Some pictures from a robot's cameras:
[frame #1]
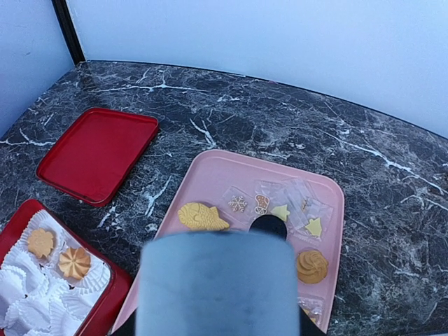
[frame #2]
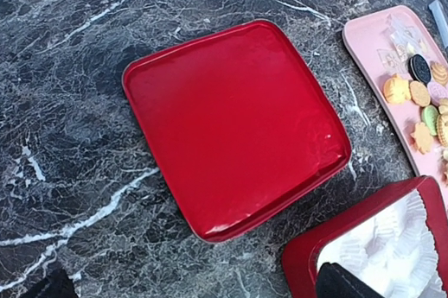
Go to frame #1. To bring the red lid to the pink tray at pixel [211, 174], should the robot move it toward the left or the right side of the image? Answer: right
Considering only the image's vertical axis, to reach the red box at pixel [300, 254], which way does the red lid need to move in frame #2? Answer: down
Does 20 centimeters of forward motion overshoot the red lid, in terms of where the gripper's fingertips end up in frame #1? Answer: no
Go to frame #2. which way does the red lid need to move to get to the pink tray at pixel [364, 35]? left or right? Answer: right
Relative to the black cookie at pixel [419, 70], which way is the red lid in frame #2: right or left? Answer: left
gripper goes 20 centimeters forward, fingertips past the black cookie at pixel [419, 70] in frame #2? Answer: no
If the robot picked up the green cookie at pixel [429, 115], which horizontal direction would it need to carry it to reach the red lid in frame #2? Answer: left
